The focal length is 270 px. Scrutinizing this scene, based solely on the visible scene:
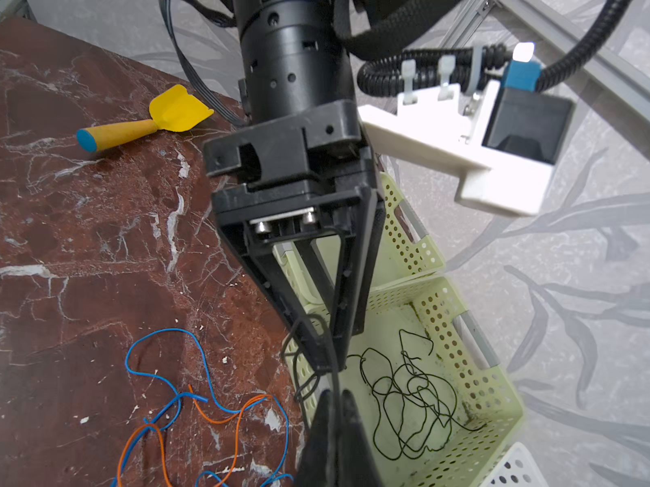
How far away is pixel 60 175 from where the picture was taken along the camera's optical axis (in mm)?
322

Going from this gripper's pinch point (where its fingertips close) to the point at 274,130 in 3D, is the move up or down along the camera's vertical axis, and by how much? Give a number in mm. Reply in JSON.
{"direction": "up", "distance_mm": 90}

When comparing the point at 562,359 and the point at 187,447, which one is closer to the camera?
the point at 187,447

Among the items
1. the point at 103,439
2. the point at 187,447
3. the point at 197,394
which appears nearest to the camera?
the point at 103,439

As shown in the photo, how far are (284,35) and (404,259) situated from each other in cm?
44.5

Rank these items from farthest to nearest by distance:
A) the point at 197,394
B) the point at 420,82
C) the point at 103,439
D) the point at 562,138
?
the point at 197,394 → the point at 103,439 → the point at 420,82 → the point at 562,138

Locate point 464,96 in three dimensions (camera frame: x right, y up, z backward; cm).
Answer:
(6.4, 6.3, -12.3)

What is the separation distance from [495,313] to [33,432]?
60.2cm

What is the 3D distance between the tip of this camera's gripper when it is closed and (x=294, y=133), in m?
0.090

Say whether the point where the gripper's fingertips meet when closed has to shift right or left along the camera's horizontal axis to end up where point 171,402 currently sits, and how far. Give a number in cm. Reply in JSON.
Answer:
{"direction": "left", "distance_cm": 14.5}

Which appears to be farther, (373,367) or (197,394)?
(373,367)

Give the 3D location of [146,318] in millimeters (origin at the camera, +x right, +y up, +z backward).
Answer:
(-183, -72, -286)

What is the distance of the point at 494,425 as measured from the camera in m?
0.364

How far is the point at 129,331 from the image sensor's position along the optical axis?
0.898 feet

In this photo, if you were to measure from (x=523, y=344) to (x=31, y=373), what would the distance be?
2.025 feet

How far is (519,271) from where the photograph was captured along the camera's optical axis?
465 millimetres

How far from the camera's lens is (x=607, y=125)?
15.16 inches

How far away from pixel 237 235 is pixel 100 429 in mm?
233

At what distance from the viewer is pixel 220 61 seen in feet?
1.864

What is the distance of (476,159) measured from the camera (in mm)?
112

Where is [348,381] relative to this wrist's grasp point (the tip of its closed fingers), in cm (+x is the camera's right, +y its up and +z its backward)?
(2.7, -11.5, -25.6)

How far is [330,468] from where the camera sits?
63mm

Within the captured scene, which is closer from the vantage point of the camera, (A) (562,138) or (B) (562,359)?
(A) (562,138)

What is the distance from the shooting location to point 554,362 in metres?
0.412

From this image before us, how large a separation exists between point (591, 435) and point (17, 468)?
62.3cm

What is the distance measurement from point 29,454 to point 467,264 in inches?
24.36

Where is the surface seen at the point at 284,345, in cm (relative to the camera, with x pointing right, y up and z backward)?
(-4.8, -11.2, -32.3)
